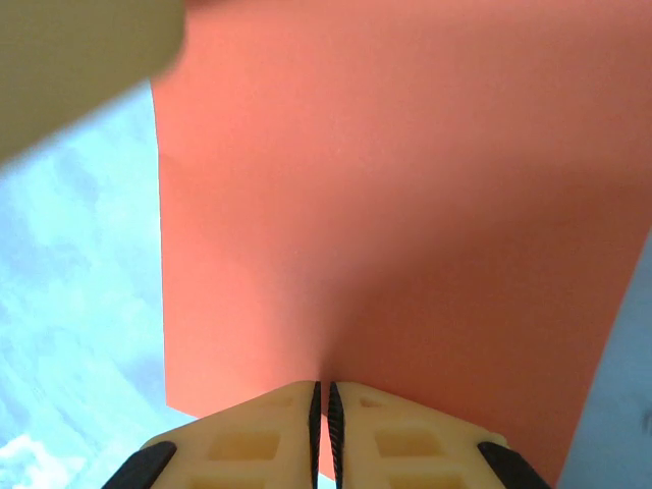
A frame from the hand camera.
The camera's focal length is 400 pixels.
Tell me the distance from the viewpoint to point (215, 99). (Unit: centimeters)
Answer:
8.7cm
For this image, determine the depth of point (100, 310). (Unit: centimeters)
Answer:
13.2cm
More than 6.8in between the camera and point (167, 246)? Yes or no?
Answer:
no
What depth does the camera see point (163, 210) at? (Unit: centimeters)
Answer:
10.4cm
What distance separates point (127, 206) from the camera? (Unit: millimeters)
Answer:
111mm
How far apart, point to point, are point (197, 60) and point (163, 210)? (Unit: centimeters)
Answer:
3.8cm
